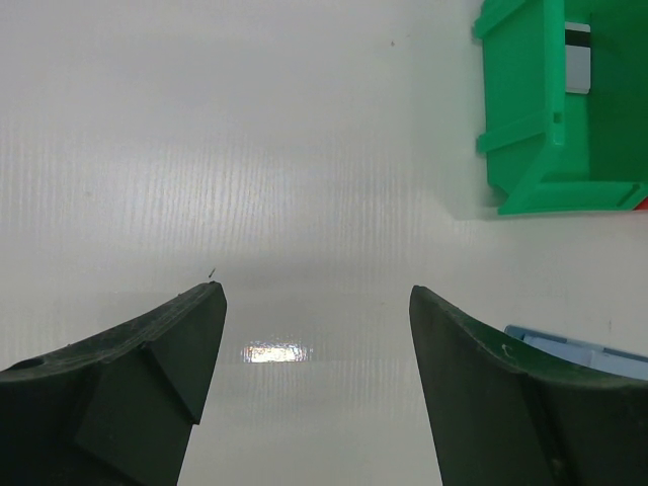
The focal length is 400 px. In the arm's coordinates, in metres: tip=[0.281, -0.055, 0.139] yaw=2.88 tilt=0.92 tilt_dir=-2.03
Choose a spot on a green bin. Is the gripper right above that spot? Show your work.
Green bin: pixel (594, 144)
Going straight down, the gripper lands at: (278, 271)
Gap right in the image ≈ 0.259 m
Gap up in the image ≈ 0.104 m
Image right, in the arm's axes = (cos(yaw), sin(yaw)) = (cos(2.88), sin(2.88)) = (-0.966, 0.259)
Image up, in the arm's axes = (-sin(yaw), cos(yaw)) = (-0.259, -0.966)
Move = gap right × image right + gap up × image up = 0.259 × (-0.966, 0.259) + 0.104 × (-0.259, -0.966) = (-0.277, -0.033) m
New position = tip + move = (0.281, -0.055) + (-0.277, -0.033) = (0.004, -0.088) m
Distance to move = √((-0.277)² + (-0.033)²) = 0.279 m
Lined up (within 0.02 m)? 0.279 ≥ 0.02, so no
